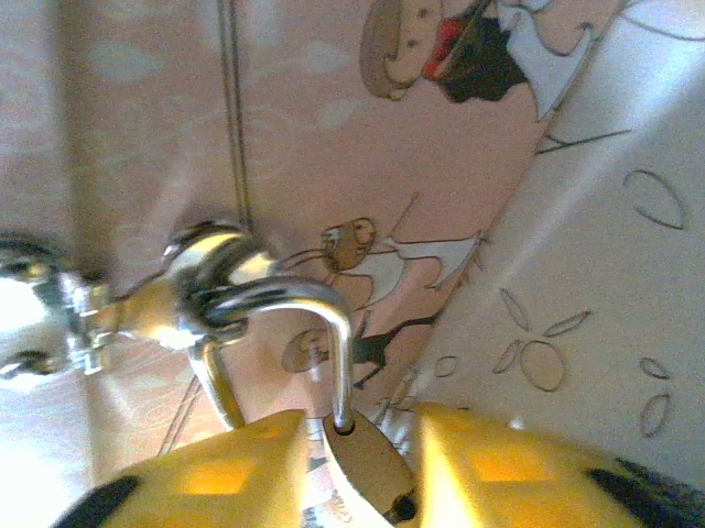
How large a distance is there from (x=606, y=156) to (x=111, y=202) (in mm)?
75

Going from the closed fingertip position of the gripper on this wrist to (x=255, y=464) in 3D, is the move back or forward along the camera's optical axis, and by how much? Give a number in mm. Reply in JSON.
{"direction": "back", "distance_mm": 25}

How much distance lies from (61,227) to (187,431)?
56mm

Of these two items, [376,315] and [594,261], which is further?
[376,315]

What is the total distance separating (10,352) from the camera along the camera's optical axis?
2.56 inches

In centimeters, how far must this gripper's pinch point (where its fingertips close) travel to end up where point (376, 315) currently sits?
2.5

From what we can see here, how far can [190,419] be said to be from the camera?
0.310ft

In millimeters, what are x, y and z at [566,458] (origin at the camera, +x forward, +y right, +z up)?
(66, 33, -30)

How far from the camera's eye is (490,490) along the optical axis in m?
0.059

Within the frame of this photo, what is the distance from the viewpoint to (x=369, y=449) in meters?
0.101

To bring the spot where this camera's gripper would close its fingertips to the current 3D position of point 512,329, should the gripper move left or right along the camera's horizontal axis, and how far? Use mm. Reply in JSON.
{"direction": "right", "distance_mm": 30}

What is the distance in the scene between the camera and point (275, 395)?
99mm

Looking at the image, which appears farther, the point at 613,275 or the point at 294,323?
the point at 294,323

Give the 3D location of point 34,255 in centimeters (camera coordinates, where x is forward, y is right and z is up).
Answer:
(6.1, -4.6, 0.1)

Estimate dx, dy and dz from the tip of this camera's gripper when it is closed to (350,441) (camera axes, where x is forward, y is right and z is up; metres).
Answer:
(0.009, -0.002, -0.007)

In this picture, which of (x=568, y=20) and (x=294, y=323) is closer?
(x=568, y=20)

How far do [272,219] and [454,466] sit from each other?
4.9cm

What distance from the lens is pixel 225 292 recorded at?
2.80 inches

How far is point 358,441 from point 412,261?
1.83 inches

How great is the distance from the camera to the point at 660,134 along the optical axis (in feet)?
0.199

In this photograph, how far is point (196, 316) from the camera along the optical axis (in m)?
0.071

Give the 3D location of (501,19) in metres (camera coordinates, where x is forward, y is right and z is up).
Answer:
(0.065, 0.022, 0.037)

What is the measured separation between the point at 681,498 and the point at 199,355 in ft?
0.255

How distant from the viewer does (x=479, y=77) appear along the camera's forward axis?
69 mm
